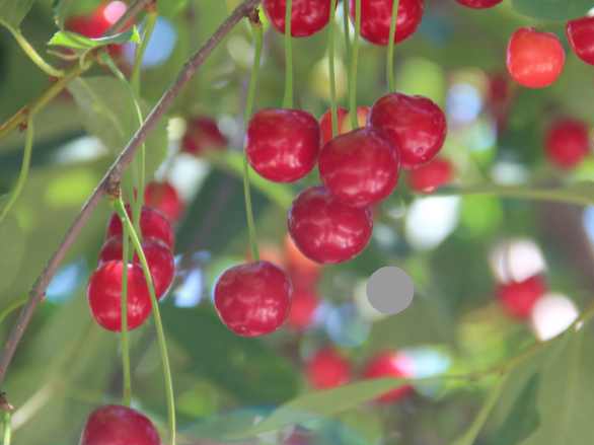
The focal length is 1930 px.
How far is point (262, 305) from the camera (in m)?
0.450
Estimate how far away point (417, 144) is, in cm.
44.1
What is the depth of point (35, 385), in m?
0.650
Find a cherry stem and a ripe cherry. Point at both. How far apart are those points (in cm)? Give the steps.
Cherry stem: pixel (156, 321), depth ≈ 41.4 cm
Ripe cherry: pixel (327, 227), depth ≈ 44.4 cm
Offset across the image ≈ 4.2 cm
Depth offset = 44.4 − 41.4 = 3.0 cm
Total distance = √(offset across the image² + depth offset²) = √(4.2² + 3.0²) = 5.2 cm
